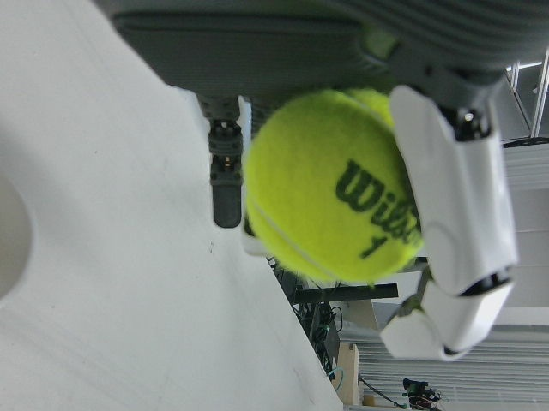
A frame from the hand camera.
Prompt: Which one is less deep in the scene, the spot at pixel (364, 223) or the spot at pixel (169, 162)? Tell me briefly.
Response: Looks like the spot at pixel (364, 223).

Prompt: Which one is less deep in the scene, the spot at pixel (448, 235) or the spot at pixel (111, 359)? Tell me briefly.
Response: Looks like the spot at pixel (448, 235).

Prompt: Which one is less deep in the scene, the spot at pixel (74, 134) or the spot at pixel (33, 386)? Tell me briefly.
Response: Looks like the spot at pixel (33, 386).

Prompt: How far off is the spot at pixel (489, 259) from whoever took this picture? Tell me briefly.
Response: I'd say 82 mm.

